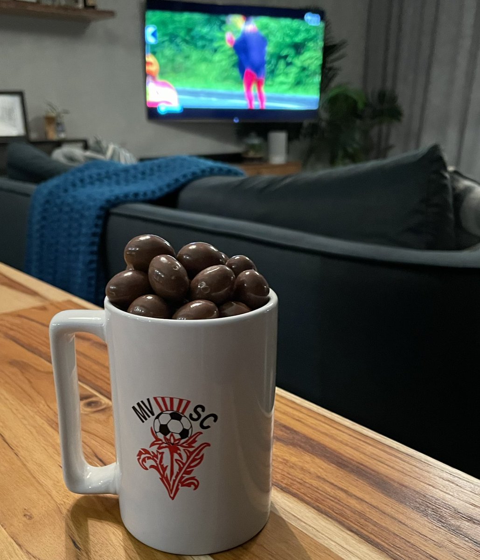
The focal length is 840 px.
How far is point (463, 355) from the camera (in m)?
1.796
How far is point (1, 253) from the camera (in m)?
2.858
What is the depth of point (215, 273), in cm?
143.6
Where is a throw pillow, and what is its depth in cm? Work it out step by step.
Pixel: (343, 201)
Opposite edges: (180, 199), (451, 203)
Size in the image = √((451 − 180)² + (203 − 199)²) = 271 px
Physical size ≈ 64.9 cm
Depth = focal length × physical size / size in the image = 840 × 64.9 / 271 = 201.2 cm
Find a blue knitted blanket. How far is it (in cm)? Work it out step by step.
Pixel: (87, 213)
Opposite edges: (25, 266), (198, 157)
Size in the image = √((198 − 25)² + (266 − 157)²) = 204 px
Physical size ≈ 60.7 cm
Depth = focal length × physical size / size in the image = 840 × 60.7 / 204 = 249.9 cm
